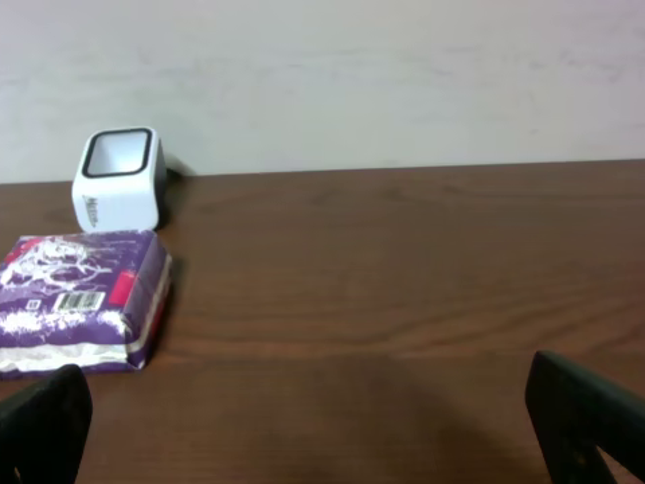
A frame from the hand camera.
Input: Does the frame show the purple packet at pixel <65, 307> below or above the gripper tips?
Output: Above
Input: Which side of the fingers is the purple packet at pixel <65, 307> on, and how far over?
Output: Left: 16.0cm
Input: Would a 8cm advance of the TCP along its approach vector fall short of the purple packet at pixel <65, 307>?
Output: Yes
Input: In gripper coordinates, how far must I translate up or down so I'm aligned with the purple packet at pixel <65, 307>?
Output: Down: 9.4cm
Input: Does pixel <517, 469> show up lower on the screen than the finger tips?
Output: Yes
